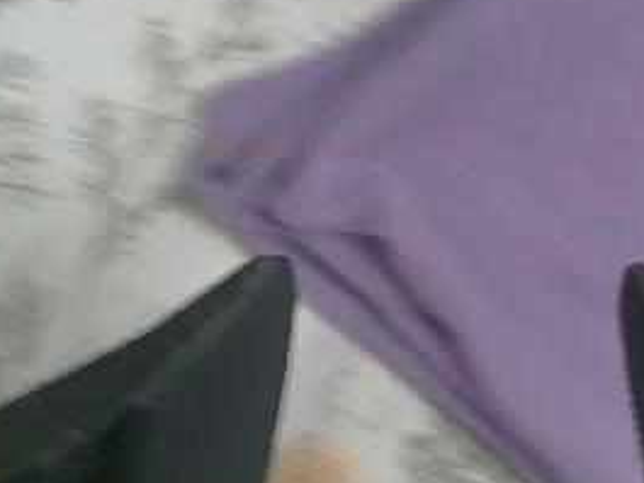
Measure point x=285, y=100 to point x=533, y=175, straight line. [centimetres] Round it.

8 cm

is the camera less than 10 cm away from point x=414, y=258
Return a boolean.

False

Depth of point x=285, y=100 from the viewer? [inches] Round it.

10 in

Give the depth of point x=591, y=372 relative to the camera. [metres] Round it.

0.29 m

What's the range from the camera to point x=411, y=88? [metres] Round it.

0.27 m

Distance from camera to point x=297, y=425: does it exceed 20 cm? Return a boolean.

True

